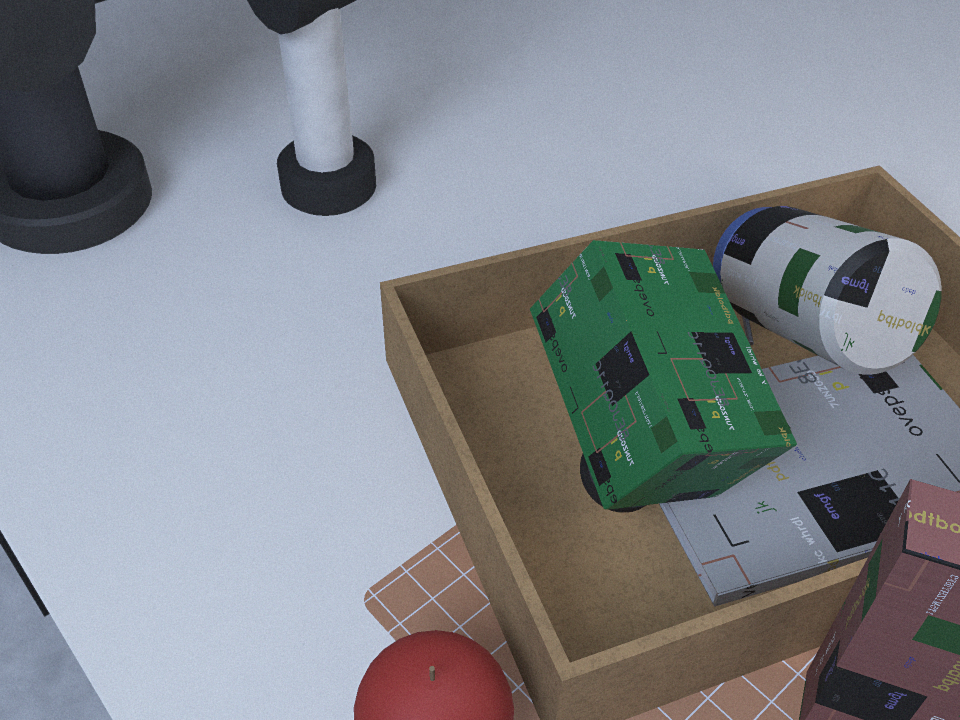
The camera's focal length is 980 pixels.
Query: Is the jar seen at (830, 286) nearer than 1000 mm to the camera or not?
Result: Yes
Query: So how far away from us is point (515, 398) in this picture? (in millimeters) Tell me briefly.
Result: Approximately 683 mm.
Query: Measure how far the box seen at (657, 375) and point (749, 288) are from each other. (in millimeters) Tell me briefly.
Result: ~180 mm
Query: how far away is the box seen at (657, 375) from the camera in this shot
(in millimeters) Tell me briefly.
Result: Depth: 524 mm.
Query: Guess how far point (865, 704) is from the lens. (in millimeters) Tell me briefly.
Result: 478 mm.
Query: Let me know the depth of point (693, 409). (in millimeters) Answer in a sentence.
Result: It's 524 mm away.
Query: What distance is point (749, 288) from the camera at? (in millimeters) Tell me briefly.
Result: Depth: 670 mm.
